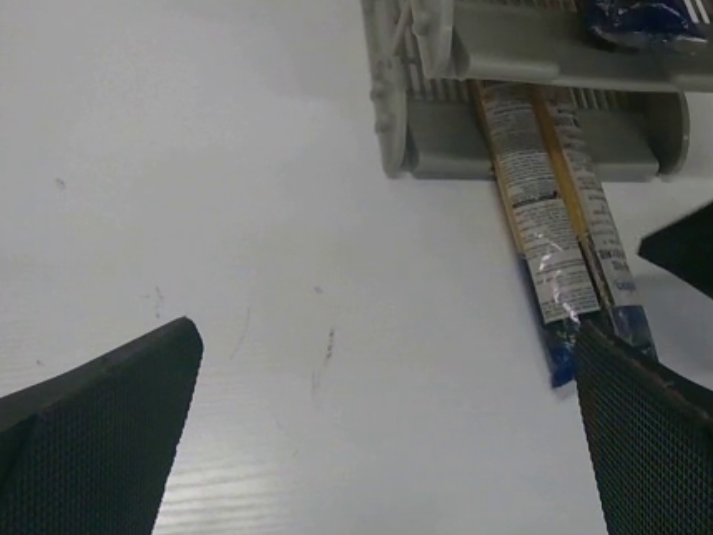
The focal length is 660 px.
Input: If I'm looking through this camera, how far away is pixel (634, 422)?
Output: 10.4 cm
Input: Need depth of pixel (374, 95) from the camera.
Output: 48.3 cm
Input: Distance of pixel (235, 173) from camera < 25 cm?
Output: no
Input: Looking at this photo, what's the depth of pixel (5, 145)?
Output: 42.7 cm
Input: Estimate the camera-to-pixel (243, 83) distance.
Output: 48.1 cm
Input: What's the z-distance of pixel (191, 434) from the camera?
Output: 37.7 cm
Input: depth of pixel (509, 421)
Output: 41.3 cm
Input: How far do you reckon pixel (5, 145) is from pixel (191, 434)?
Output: 22.0 cm
